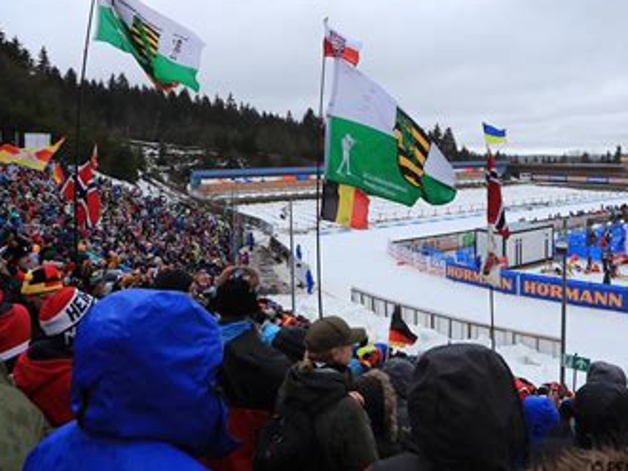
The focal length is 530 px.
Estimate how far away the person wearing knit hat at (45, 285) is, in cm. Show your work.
Edges: (21, 294), (62, 268)
True span ≈ 34.4 cm
Apparent span = √((62 - 21)² + (294 - 268)²) = 49 px
Distance from the camera = focal length · true span / apparent span = 530 · 34.4 / 49 = 372.1 cm
